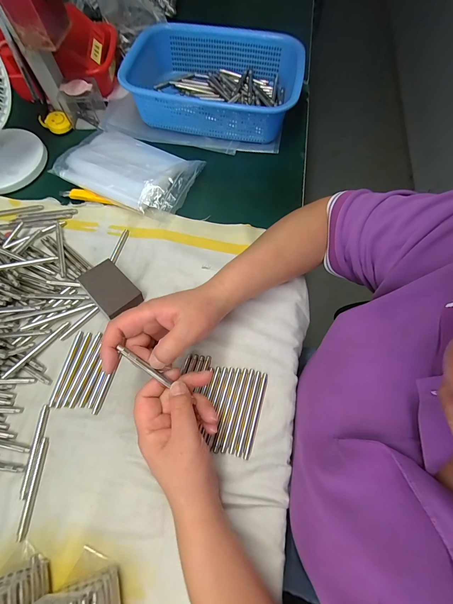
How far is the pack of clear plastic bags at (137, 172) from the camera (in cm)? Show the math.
Edge pixels: (60, 155), (186, 198)
Physical size ≈ 21.1 cm
Apparent size = √((186 - 60)² + (198 - 155)²) = 133 px
Focal length ≈ 280 px
Distance from the camera = focal length × physical size / apparent size = 280 × 21.1 / 133 = 44.4 cm
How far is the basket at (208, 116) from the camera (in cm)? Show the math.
Edge pixels: (119, 69), (300, 93)
Physical size ≈ 31.6 cm
Apparent size = √((300 - 119)² + (93 - 69)²) = 183 px
Distance from the camera = focal length × physical size / apparent size = 280 × 31.6 / 183 = 48.3 cm
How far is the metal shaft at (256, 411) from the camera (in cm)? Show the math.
Edge pixels: (264, 373), (244, 459)
Physical size ≈ 10.1 cm
Apparent size = √((264 - 244)² + (459 - 373)²) = 88 px
Distance from the camera = focal length × physical size / apparent size = 280 × 10.1 / 88 = 32.1 cm
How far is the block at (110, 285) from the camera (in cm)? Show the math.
Edge pixels: (94, 266), (127, 310)
Physical size ≈ 7.2 cm
Apparent size = √((127 - 94)² + (310 - 266)²) = 55 px
Distance from the camera = focal length × physical size / apparent size = 280 × 7.2 / 55 = 36.7 cm
